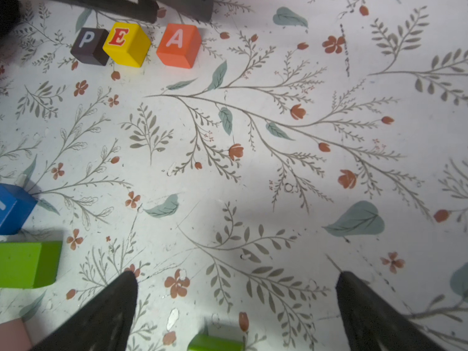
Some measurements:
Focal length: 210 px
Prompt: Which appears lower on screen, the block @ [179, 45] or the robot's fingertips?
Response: The robot's fingertips

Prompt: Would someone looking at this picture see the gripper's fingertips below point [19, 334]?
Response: No

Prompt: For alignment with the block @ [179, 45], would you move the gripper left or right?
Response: Left

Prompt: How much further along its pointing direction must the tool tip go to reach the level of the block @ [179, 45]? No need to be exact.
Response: 5 in

